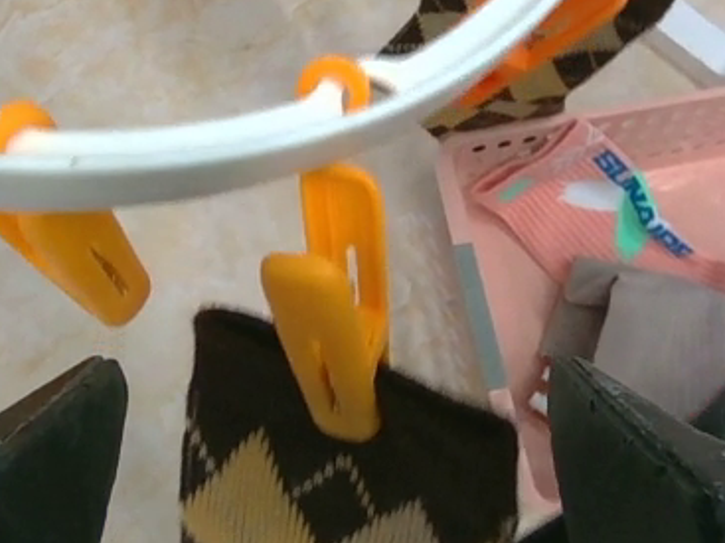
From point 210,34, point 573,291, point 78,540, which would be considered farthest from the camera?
point 210,34

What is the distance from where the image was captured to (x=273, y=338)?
0.616 feet

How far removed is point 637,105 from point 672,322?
124 millimetres

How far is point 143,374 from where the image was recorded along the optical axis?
0.518m

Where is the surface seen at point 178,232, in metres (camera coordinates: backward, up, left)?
(-0.548, 0.026, 0.119)

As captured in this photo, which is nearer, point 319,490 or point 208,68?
point 319,490

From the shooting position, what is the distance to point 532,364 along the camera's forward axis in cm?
51.5

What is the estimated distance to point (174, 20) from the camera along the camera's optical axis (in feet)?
1.971

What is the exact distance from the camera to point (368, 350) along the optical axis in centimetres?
16.8

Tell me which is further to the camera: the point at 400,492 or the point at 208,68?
the point at 208,68

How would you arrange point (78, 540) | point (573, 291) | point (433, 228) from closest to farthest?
1. point (78, 540)
2. point (573, 291)
3. point (433, 228)

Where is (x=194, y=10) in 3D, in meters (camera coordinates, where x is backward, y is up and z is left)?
(-0.603, 0.186, 0.120)

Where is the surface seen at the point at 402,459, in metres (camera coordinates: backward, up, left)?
(-0.182, -0.040, -0.008)

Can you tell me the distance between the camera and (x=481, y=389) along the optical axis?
515mm

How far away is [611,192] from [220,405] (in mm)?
376

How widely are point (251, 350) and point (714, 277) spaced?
1.322 ft

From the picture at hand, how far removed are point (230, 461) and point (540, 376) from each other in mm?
343

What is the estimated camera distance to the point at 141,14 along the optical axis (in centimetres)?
60.2

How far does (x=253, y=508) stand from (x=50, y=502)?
9.3 centimetres

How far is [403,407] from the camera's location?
17.8 cm

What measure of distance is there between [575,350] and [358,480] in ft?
1.139

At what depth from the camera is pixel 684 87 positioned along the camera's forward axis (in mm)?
585

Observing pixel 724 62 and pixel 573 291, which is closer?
pixel 573 291
